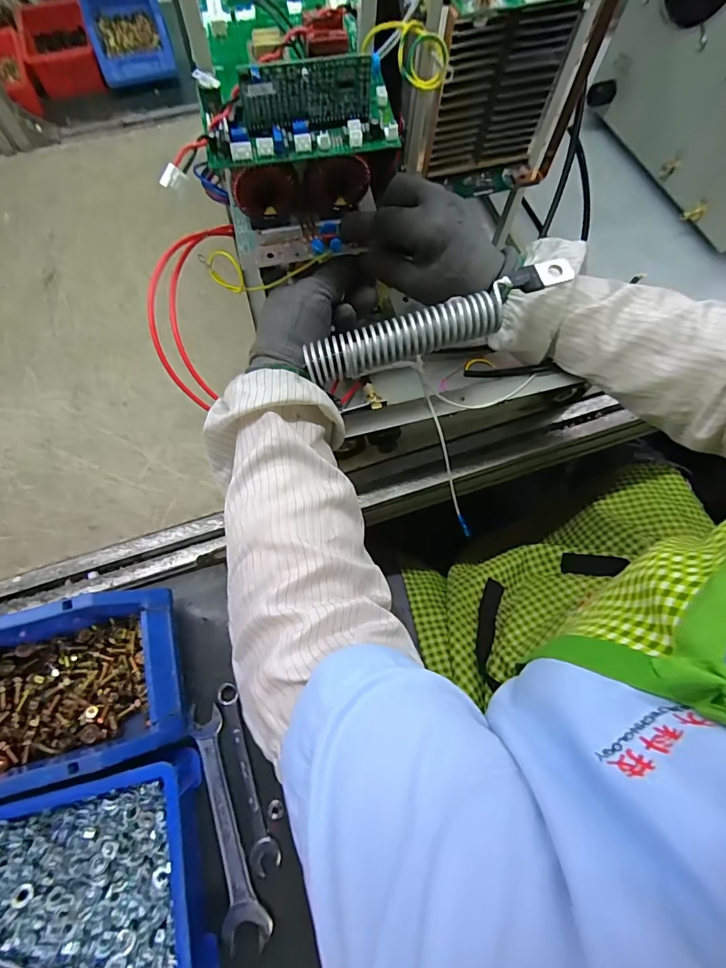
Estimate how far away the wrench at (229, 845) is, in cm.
32.6
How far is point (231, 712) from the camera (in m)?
0.334
